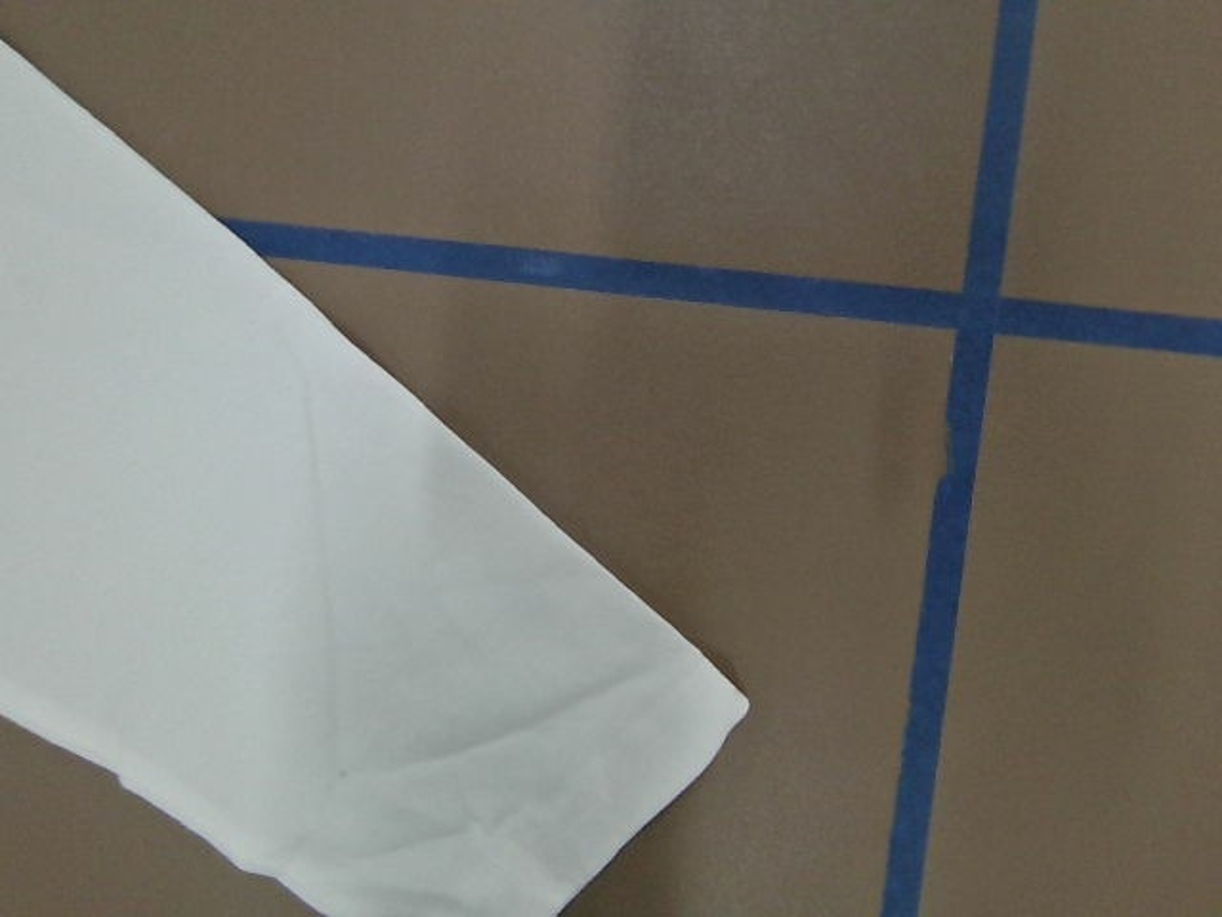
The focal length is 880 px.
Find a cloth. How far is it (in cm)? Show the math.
Position in the image: (287, 610)
Edge pixels: (52, 740), (383, 371)
Size in pixels = √((383 - 52)² + (740 - 371)²) = 496 px
Actual size ≈ 14.9 cm
Depth = focal length × actual size / size in pixels = 880 × 14.9 / 496 = 26.4 cm
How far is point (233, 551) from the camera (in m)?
0.258
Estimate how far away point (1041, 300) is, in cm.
23.8
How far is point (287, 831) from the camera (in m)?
0.257
